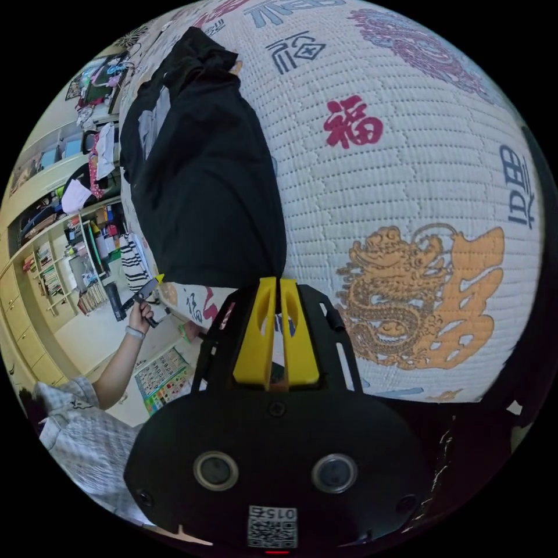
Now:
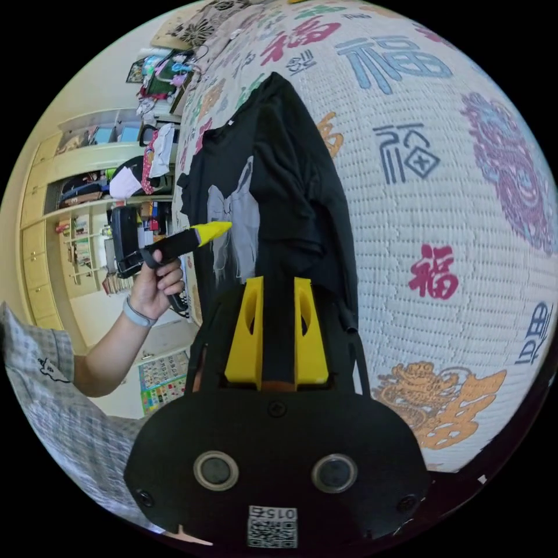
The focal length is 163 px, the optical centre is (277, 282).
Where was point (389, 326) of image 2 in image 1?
[324, 196]
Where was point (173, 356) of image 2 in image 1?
[164, 355]
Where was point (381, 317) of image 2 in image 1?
[312, 190]
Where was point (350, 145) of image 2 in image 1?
[248, 64]
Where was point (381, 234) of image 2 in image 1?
[285, 111]
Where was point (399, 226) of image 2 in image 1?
[300, 99]
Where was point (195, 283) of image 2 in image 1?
[154, 262]
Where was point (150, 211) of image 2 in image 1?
[106, 217]
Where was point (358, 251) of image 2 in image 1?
[270, 136]
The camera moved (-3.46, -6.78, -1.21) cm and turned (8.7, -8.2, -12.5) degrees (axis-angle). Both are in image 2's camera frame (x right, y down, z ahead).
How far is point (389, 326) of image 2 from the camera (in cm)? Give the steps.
Match in image 1: (324, 196)
Lens distortion: too large to triangulate
Depth ≈ 11.1 cm
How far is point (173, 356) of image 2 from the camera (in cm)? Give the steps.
Match in image 1: (164, 355)
Lens distortion: too large to triangulate
Depth ≈ 146.6 cm
